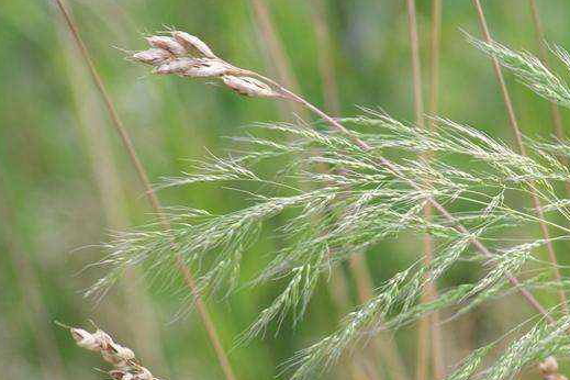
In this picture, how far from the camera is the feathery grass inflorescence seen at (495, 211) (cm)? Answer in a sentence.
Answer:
In this image, the depth of the feathery grass inflorescence seen at (495, 211) is roughly 29.4 cm.
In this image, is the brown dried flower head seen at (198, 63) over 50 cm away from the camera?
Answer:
No.
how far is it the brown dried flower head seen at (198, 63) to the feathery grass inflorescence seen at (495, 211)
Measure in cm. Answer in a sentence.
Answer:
distance from the brown dried flower head seen at (198, 63) to the feathery grass inflorescence seen at (495, 211) is roughly 5.8 cm
